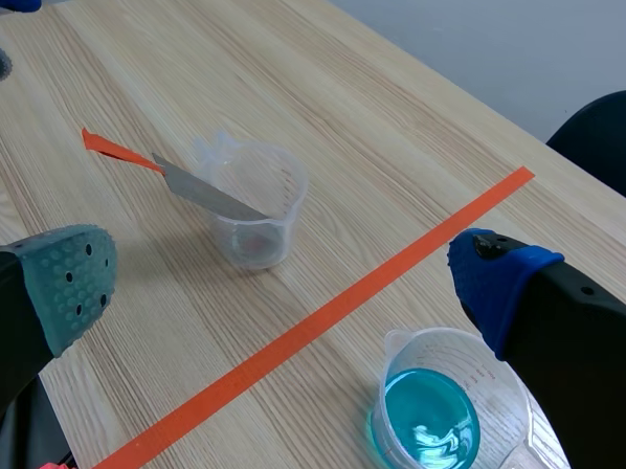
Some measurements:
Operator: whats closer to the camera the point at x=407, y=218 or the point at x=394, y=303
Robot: The point at x=394, y=303
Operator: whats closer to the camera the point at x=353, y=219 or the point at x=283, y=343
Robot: The point at x=283, y=343
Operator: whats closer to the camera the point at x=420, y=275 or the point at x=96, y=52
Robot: The point at x=420, y=275
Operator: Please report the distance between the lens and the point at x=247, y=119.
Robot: 51.6 cm
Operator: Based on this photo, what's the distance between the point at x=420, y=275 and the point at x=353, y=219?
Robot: 9.1 cm
